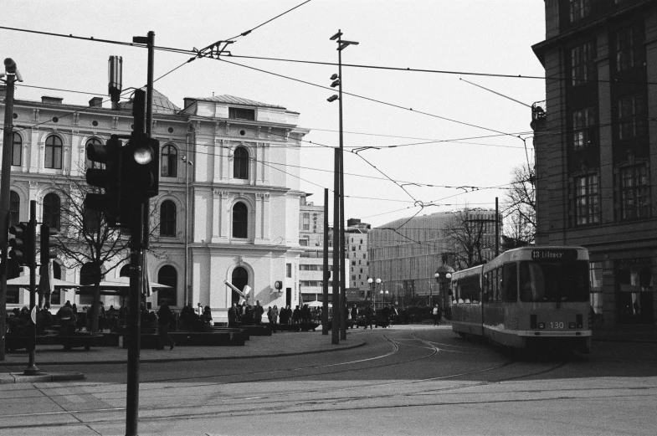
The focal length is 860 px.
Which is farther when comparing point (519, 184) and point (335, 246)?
point (519, 184)

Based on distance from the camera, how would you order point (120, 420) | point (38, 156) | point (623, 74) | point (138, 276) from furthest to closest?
point (38, 156) > point (623, 74) > point (120, 420) > point (138, 276)

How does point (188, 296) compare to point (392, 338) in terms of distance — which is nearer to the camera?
point (392, 338)

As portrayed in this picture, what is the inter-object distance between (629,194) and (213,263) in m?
35.5

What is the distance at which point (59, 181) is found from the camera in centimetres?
6225

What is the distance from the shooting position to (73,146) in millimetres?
63406

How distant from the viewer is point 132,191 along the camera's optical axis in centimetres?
809

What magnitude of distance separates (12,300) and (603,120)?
133 feet

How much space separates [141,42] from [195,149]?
47386 millimetres

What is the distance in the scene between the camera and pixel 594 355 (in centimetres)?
2581

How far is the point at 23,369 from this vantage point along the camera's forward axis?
64.6 feet

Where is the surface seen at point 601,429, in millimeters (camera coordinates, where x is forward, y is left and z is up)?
(10195, -3233, -2509)

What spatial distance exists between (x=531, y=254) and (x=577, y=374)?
4717 mm

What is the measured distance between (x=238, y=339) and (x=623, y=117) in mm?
21110

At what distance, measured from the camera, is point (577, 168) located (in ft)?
142

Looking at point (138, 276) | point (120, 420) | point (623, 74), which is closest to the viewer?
point (138, 276)

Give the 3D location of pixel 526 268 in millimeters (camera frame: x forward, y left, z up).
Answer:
(22688, -5230, -1324)

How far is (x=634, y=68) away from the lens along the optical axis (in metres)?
39.7

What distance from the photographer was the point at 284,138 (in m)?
68.4

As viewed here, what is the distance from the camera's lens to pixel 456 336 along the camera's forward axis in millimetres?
40469

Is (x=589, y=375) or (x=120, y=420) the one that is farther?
(x=589, y=375)

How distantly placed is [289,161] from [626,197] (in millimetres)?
35328

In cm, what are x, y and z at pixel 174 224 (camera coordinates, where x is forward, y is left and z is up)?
(6719, 1202, -52)
